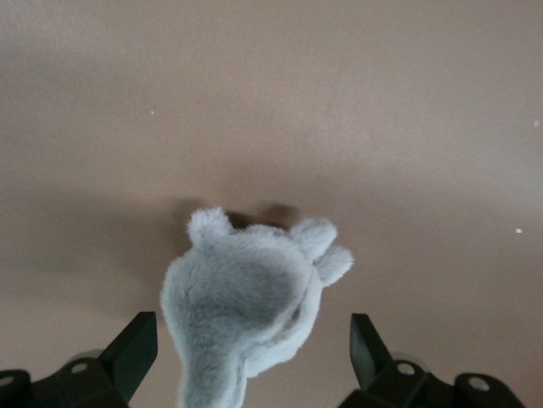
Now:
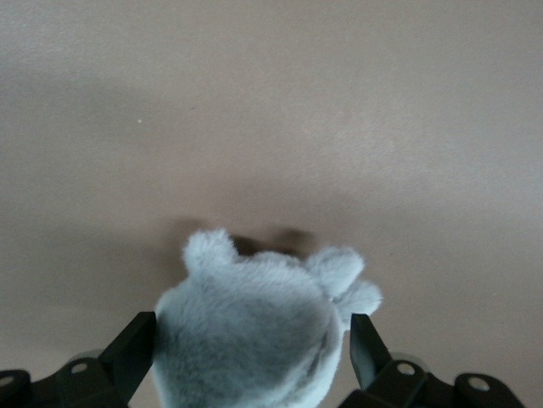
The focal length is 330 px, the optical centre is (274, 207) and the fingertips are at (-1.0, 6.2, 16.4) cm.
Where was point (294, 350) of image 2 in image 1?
[281, 300]
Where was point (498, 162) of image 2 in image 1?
[457, 152]
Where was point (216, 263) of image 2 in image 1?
[215, 234]
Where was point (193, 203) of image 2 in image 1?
[196, 183]
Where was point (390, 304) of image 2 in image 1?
[361, 266]
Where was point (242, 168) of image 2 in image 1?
[239, 154]
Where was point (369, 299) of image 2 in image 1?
[343, 261]
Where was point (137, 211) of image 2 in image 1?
[149, 190]
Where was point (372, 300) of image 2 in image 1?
[346, 261]
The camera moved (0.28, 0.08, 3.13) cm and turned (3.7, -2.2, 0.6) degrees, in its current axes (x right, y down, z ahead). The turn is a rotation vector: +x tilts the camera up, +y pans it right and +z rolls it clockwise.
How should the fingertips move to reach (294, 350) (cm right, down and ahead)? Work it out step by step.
Match in image 1: (281, 300)
Lens distortion: small
Corrected for the turn = (281, 300) rotated by (-3.7, 2.2, -0.6) degrees = (295, 323)
Parallax in y = 323 - 350 = -27 px
Pixels from centre = 323 - 207 = 116 px
Depth = (focal length * move down - pixels from centre * move ahead) / parallax = (330 * 0.08 - 116 * 3.13) / (-27) = (26.4 - 363.08) / (-27) = -336.68 / (-27) = 12.5 cm
Right of the camera = (x - centre x) * depth / focal length = (294 - 274) * 12.5 / 330 = 0.8 cm
Down from the camera = (y - centre y) * depth / focal length = (350 - 207) * 12.5 / 330 = 5.4 cm
From the fingertips = (right, down, depth) - fingertips = (0.8, 5.4, 12.5) - (-1.0, 6.2, 16.4) = (1.8, -0.8, -3.9) cm
Between the fingers? maybe
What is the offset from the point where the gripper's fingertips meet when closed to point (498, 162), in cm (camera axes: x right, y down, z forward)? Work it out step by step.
Match in image 1: (457, 152)
Lens distortion: small
Corrected for the turn = (457, 152) rotated by (-3.7, 2.2, -0.6) degrees = (472, 171)
Parallax in x = 472 - 498 = -26 px
Pixels from centre = 472 - 274 = 198 px
Depth = (focal length * move right - pixels from centre * move ahead) / parallax = (330 * 0.28 - 198 * 3.13) / (-26) = (92.4 - 619.74) / (-26) = -527.34 / (-26) = 20.3 cm
Right of the camera ~ 14.0 cm
Down from the camera ~ -2.8 cm
From the fingertips = (right, down, depth) - fingertips = (14.0, -2.8, 20.3) - (-1.0, 6.2, 16.4) = (15.0, -9.0, 3.9) cm
Between the fingers? no
